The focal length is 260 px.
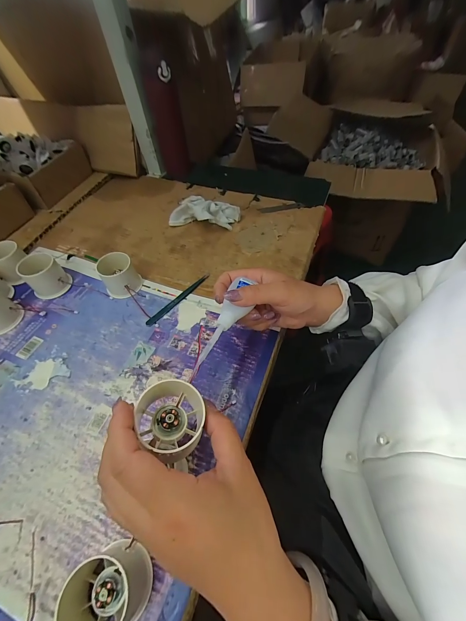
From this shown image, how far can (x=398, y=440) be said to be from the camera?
21.0 centimetres

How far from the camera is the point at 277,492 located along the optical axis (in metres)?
0.291

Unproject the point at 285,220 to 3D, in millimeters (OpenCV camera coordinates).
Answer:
(105, -179, 512)

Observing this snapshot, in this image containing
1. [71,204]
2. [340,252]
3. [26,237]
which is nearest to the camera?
[26,237]

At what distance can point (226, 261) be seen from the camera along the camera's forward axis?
1.470 feet

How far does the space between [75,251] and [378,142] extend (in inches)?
65.49

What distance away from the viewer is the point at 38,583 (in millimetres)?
225

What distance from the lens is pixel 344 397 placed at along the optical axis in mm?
318

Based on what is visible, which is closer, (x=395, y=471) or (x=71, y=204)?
(x=395, y=471)

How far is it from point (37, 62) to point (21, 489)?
0.830 metres

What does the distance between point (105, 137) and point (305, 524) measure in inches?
30.68

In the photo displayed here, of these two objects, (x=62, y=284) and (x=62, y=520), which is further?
(x=62, y=284)

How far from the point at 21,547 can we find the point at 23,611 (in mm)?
45

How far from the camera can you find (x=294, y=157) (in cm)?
117.6

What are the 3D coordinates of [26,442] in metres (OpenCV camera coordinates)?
(-0.234, 0.150, 0.292)

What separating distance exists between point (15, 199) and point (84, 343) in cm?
35.5

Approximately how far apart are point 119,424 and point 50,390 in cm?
22.8

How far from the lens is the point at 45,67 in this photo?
581 millimetres

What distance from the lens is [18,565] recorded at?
23.2 centimetres

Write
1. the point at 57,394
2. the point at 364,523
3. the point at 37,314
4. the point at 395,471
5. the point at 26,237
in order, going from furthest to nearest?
the point at 26,237 > the point at 37,314 > the point at 57,394 > the point at 364,523 > the point at 395,471

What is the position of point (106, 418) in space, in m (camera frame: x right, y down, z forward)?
(-0.149, 0.128, 0.305)

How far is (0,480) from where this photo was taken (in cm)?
27.0
